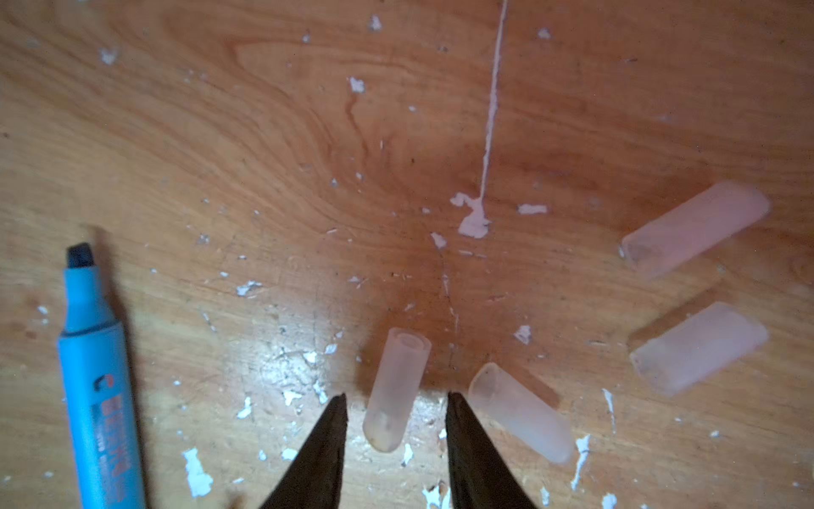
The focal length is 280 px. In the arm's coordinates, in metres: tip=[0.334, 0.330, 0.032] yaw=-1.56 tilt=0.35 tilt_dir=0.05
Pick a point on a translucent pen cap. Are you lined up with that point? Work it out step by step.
Translucent pen cap: at (397, 392)
Where the gripper would land: (394, 384)
Offset right in the picture ≈ 0.001 m
Offset up in the picture ≈ -0.003 m
Picture right, in the arm's axes = (cos(yaw), sin(yaw)) = (cos(-1.56), sin(-1.56)) = (0.011, -1.000)
Picture up, in the arm's axes = (-sin(yaw), cos(yaw)) = (1.000, 0.011)
Move = offset right × picture right + offset up × picture up = 0.001 × (0.011, -1.000) + (-0.003) × (1.000, 0.011) = (-0.003, -0.001) m
Goal = tip + move = (0.334, 0.330) + (-0.003, -0.001) = (0.331, 0.329) m
Distance to move = √((-0.003)² + (-0.001)²) = 0.003 m
Lined up (within 0.02 m)? 0.003 < 0.02, so yes
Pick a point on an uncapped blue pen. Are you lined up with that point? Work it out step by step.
Uncapped blue pen: at (96, 387)
Where the gripper would land: (394, 384)
Offset right in the picture ≈ -0.098 m
Offset up in the picture ≈ 0.007 m
Picture right, in the arm's axes = (cos(yaw), sin(yaw)) = (cos(-1.56), sin(-1.56)) = (0.011, -1.000)
Picture up, in the arm's axes = (-sin(yaw), cos(yaw)) = (1.000, 0.011)
Move = offset right × picture right + offset up × picture up = -0.098 × (0.011, -1.000) + 0.007 × (1.000, 0.011) = (0.006, 0.098) m
Goal = tip + move = (0.334, 0.330) + (0.006, 0.098) = (0.340, 0.428) m
Distance to move = √(0.006² + 0.098²) = 0.098 m
Lined up (within 0.02 m)? 0.098 ≥ 0.02, so no
